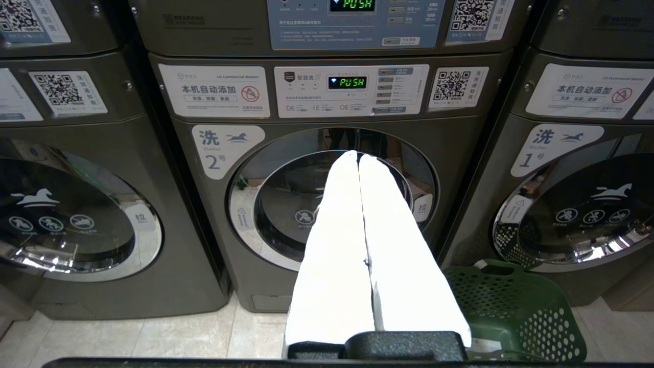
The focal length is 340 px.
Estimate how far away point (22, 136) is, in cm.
66.3
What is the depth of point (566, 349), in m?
0.959
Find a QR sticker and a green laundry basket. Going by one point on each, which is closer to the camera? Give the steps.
QR sticker: at (471, 17), depth ≈ 55.6 cm
Green laundry basket: at (514, 305), depth ≈ 116.4 cm
Compare the depths: 55.6 < 116.4
Closer: QR sticker
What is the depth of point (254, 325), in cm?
124.7
